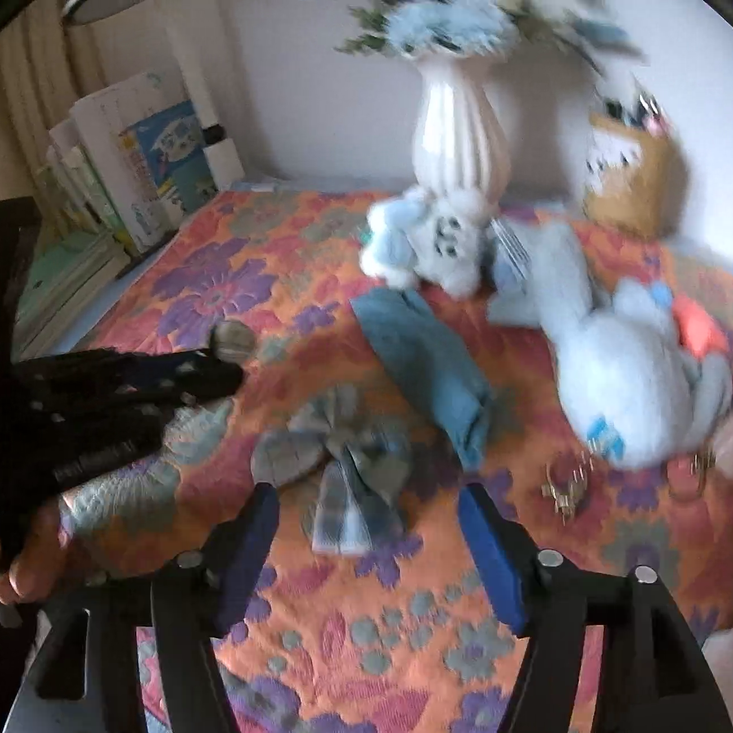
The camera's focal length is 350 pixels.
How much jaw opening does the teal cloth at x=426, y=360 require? 4.0 centimetres
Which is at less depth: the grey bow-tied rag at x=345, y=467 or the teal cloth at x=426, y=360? The grey bow-tied rag
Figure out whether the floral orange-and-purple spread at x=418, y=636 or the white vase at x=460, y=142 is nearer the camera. The floral orange-and-purple spread
